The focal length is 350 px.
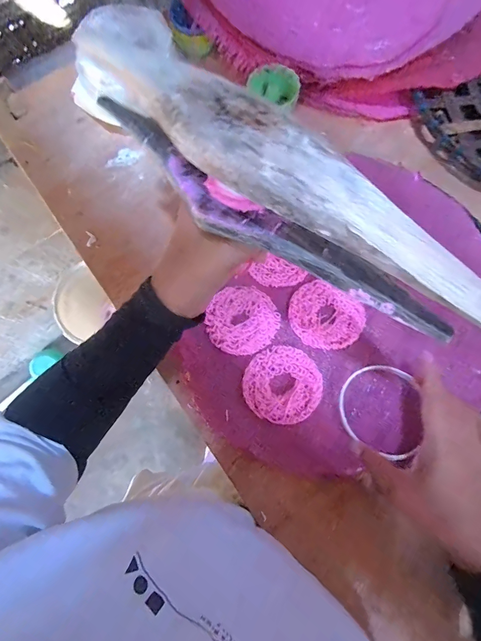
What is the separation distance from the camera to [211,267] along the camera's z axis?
0.790 feet

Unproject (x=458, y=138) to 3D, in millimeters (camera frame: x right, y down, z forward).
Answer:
(259, -217, 410)

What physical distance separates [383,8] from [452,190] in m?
0.266

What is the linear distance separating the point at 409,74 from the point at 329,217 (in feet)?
1.302

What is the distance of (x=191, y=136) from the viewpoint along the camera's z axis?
18.8 centimetres

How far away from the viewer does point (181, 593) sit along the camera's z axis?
0.751 ft

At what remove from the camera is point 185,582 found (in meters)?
0.236

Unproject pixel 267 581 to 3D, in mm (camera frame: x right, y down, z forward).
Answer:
(20, 199, 263)

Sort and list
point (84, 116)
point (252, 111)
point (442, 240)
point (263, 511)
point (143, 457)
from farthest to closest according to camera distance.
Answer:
point (143, 457), point (84, 116), point (442, 240), point (263, 511), point (252, 111)

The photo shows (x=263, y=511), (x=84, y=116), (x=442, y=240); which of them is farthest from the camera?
(x=84, y=116)

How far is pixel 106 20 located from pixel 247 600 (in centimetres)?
57.7

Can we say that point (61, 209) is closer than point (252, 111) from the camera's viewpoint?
No

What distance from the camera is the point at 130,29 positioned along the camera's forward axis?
407 mm

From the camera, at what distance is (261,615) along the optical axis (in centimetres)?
23.7

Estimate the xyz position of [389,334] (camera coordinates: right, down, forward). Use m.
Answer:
(0.161, 0.015, 0.372)

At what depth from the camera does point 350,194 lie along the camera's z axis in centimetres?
17.0

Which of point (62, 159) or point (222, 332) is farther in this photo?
point (62, 159)

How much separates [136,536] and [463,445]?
26.4cm

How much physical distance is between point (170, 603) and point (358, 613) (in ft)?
0.721

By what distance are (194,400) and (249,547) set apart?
0.146 metres

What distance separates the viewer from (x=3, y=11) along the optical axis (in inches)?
21.98

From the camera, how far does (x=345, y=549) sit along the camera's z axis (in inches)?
13.58

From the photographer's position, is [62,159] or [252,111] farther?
[62,159]
